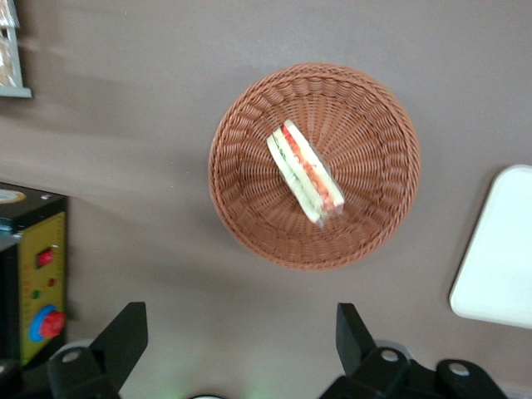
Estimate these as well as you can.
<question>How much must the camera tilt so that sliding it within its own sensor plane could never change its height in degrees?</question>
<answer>Around 16°</answer>
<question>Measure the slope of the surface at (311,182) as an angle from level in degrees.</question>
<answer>Around 47°</answer>
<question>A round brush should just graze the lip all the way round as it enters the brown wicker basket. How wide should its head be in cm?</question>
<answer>Around 27.3 centimetres</answer>
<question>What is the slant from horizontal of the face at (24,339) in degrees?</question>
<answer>Around 78°</answer>
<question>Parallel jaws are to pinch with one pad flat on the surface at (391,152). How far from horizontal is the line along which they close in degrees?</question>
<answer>Around 27°</answer>
